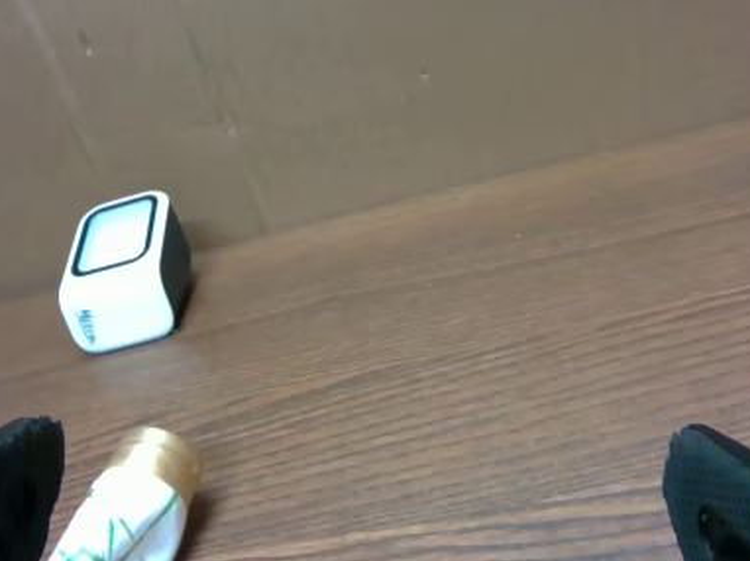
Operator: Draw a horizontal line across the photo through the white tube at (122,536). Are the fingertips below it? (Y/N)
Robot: N
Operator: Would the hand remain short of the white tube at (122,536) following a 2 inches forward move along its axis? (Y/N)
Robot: Y
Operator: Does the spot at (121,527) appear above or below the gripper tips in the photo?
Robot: below
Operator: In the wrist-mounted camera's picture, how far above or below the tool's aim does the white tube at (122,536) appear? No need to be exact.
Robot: down 7 inches
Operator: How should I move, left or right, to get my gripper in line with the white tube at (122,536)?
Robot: left
